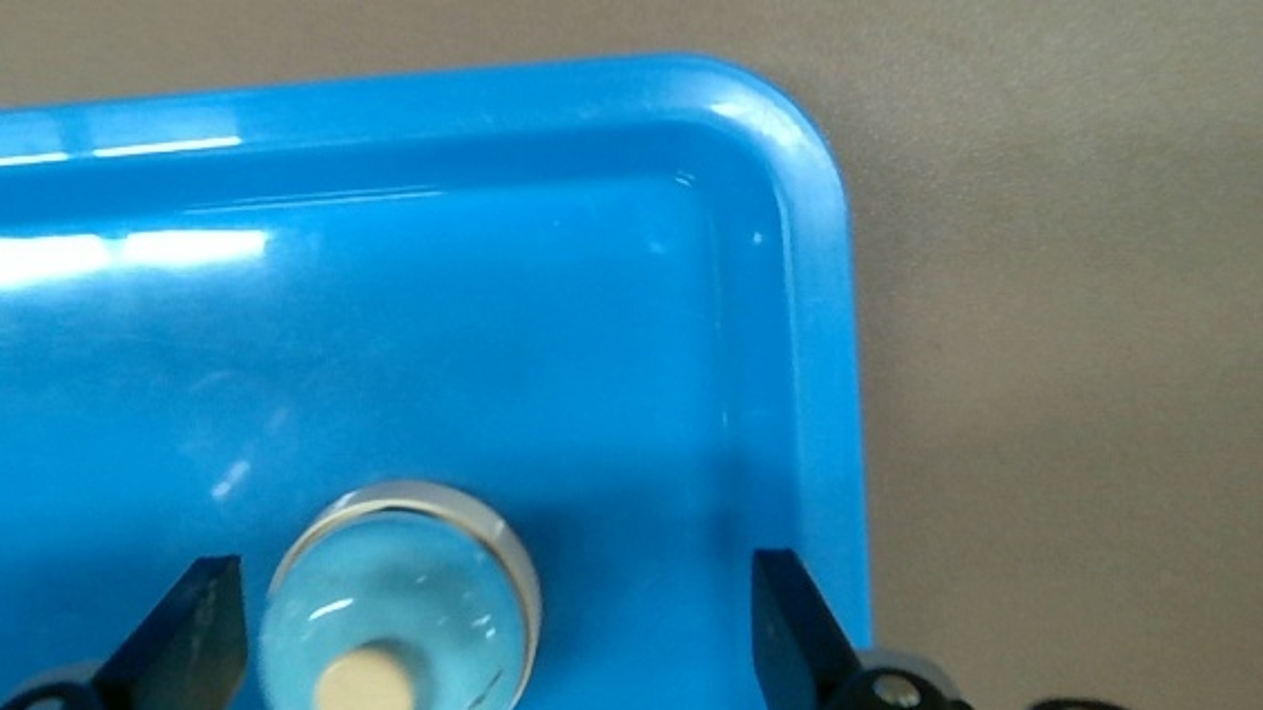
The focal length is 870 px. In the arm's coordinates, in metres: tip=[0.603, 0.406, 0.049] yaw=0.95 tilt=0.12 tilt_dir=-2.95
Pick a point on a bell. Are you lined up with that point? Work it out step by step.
Bell: pixel (393, 635)
Where the gripper would land: (526, 489)
Gap right in the image ~ -0.025 m
Gap up in the image ~ -0.020 m
Image right, in the arm's axes = (cos(yaw), sin(yaw)) = (cos(0.95), sin(0.95)) = (0.582, 0.813)
Image up, in the arm's axes = (-sin(yaw), cos(yaw)) = (-0.813, 0.582)
Move = gap right * image right + gap up * image up = -0.025 * (0.582, 0.813) + (-0.020) * (-0.813, 0.582) = (0.002, -0.032) m
New position = tip + move = (0.603, 0.406) + (0.002, -0.032) = (0.605, 0.374) m
Length of the move = sqrt(0.002**2 + (-0.032)**2) = 0.032 m
Lined up (within 0.02 m)? 0.032 >= 0.02, so no
